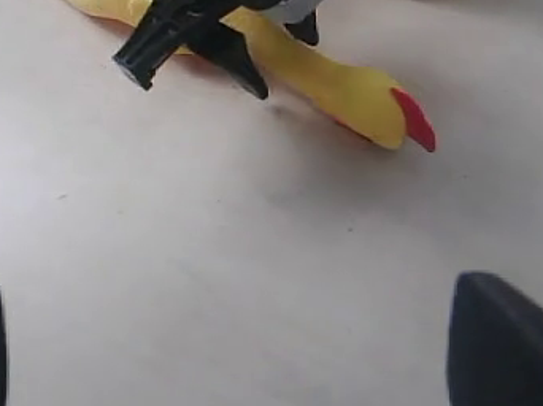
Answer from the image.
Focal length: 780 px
- How far away does the spot at pixel 250,181 sit from the point where this was shot? Use m. Number only.
= 0.479
- Hey, which is nearer the camera, the spot at pixel 510,273 or the spot at pixel 539,356?
= spot at pixel 539,356
- How far back from the lens is the spot at pixel 196,214? Use m. Number only.
= 0.469
- Could you estimate how far the spot at pixel 142,108 is from the camera? Use m. Number only.
= 0.510
- Range to the spot at pixel 519,53? Use m. Number only.
= 0.520
- From this vantage point, how far off is the spot at pixel 305,95? Use m. Number only.
= 0.510
